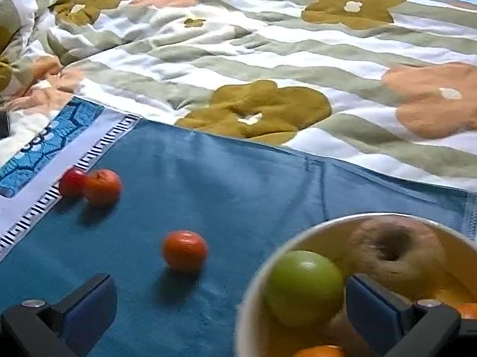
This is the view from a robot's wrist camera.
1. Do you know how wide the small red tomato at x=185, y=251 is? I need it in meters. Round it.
0.04
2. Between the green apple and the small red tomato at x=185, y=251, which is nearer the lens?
green apple
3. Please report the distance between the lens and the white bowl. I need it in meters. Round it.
0.29
